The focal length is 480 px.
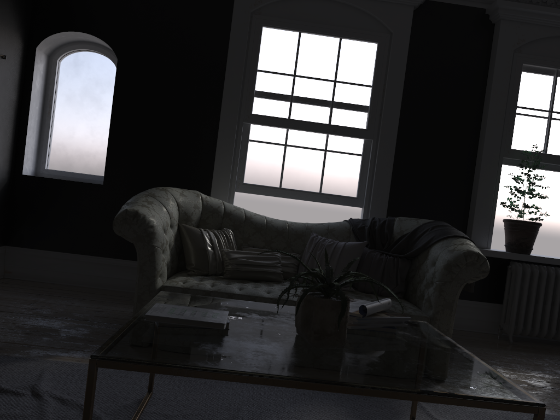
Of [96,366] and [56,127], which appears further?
[56,127]

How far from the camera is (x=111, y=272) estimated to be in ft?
16.6

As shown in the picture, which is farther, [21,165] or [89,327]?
[21,165]

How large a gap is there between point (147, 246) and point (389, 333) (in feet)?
6.28

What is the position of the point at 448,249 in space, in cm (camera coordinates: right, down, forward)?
(130, 23, 374)

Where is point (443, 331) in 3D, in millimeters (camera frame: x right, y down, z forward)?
(1201, 820, 3567)

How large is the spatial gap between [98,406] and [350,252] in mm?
2395

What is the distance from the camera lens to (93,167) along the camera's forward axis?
17.7ft

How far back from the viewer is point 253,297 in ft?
11.6

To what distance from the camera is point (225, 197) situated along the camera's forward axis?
499 cm

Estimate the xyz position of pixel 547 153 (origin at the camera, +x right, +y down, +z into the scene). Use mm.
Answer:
(2868, -710, 5195)

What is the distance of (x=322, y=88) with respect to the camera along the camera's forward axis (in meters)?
5.05

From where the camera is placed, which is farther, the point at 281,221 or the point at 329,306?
the point at 281,221

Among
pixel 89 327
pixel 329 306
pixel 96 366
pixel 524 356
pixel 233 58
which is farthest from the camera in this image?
pixel 233 58

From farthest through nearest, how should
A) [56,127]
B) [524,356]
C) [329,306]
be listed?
[56,127] > [524,356] > [329,306]

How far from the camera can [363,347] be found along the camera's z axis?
6.42 feet

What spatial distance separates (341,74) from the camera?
506 cm

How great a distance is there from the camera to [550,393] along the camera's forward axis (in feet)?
11.4

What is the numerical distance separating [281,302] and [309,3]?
3209mm

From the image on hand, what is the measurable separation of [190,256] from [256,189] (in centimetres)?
136

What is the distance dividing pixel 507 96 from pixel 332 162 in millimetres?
1955

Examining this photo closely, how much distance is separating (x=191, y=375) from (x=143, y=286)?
6.87ft

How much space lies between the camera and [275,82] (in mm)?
5030
